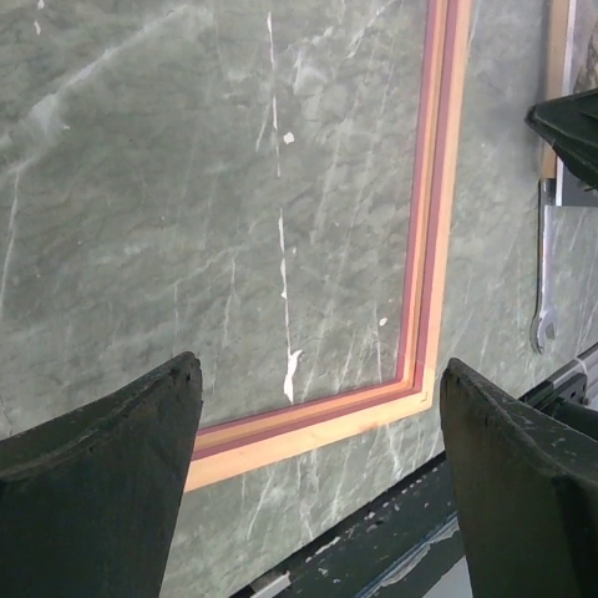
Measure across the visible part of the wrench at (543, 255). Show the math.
Real size ≈ 18.2 cm
Edges: (543, 178), (543, 351)
Size in the image = 351 − 178 = 173 px
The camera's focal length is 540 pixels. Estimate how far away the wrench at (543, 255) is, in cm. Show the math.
Depth = focal length × real size ÷ size in the image = 540 × 18.2 ÷ 173 = 56.8 cm
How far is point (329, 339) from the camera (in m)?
0.337
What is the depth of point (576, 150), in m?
0.383
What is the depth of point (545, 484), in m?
0.073
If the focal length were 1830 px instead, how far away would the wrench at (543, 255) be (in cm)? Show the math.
Depth = focal length × real size ÷ size in the image = 1830 × 18.2 ÷ 173 = 192.5 cm
